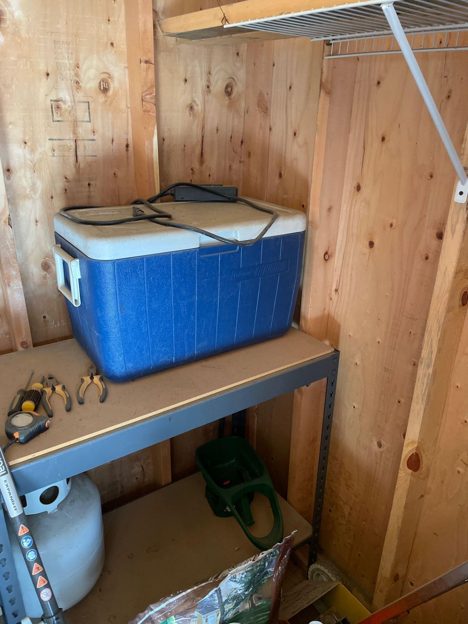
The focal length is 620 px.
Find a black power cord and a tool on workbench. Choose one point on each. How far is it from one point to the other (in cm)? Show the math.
Black power cord: pixel (170, 216), depth ≈ 143.4 cm
Tool on workbench: pixel (24, 427), depth ≈ 124.3 cm
Difference across the image ≈ 52.7 cm
Depth difference = 143.4 − 124.3 = 19.1 cm
Straight-line distance = √(difference across the image² + depth difference²) = √(52.7² + 19.1²) = 56.1 cm
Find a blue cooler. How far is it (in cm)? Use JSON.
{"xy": [177, 284], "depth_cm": 137.2}
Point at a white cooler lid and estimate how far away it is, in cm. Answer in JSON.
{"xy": [171, 237], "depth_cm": 132.9}
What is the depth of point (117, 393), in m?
1.396
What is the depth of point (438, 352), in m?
1.347
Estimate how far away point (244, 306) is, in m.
1.514
